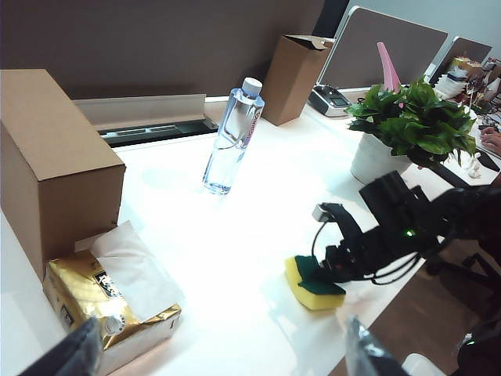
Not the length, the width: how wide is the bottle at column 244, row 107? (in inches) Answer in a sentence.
Side to side, the width of the bottle at column 244, row 107 is about 2.3 inches.

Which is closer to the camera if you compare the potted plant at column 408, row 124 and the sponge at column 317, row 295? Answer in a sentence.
Checking the potted plant at column 408, row 124 against the sponge at column 317, row 295, the one with less depth is the sponge.

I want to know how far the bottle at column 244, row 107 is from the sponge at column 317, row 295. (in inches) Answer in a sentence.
The sponge at column 317, row 295 lies at a distance from the bottle at column 244, row 107 of about 12.8 inches.

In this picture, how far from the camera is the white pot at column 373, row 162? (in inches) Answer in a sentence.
The white pot at column 373, row 162 is at a depth of 35.8 inches.

